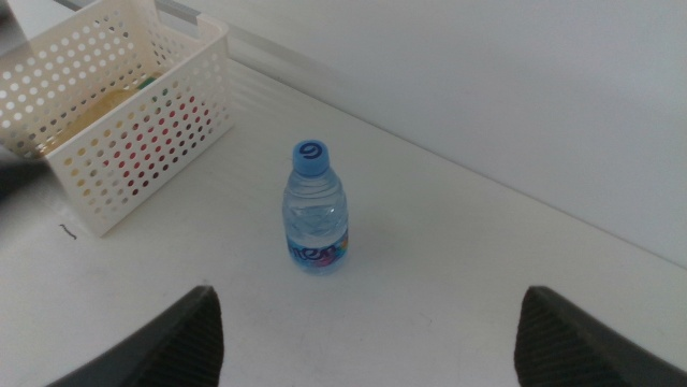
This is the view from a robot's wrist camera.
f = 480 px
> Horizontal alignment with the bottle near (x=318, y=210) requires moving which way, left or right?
left
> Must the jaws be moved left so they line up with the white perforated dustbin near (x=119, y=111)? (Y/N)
Y
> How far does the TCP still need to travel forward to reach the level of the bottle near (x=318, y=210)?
~0.314 meters
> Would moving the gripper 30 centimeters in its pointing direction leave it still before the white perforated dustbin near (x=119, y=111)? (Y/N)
Y
